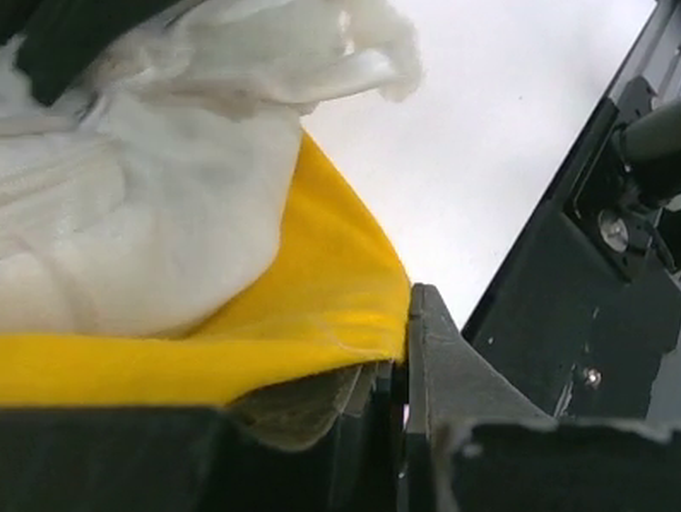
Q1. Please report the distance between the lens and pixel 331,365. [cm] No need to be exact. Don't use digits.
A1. ten centimetres

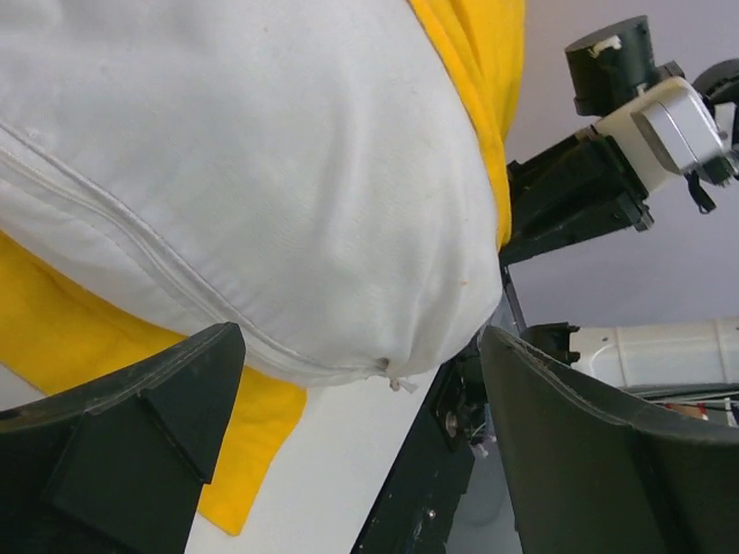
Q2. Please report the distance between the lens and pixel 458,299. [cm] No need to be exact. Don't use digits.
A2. twenty-two centimetres

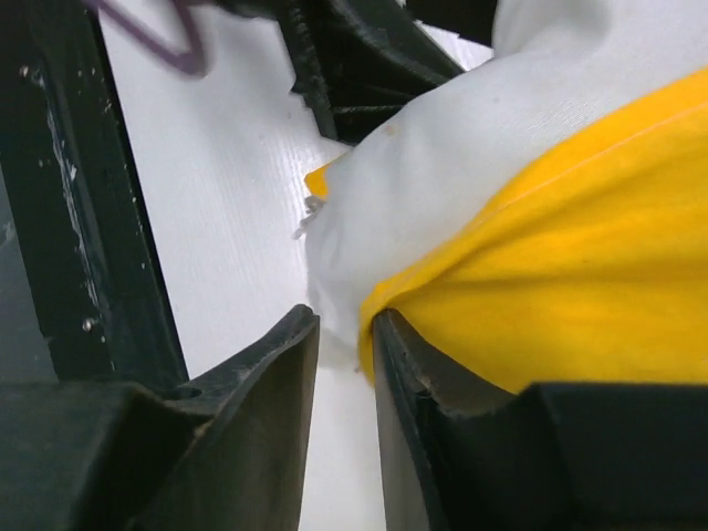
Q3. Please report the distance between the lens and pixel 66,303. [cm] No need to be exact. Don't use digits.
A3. thirty-nine centimetres

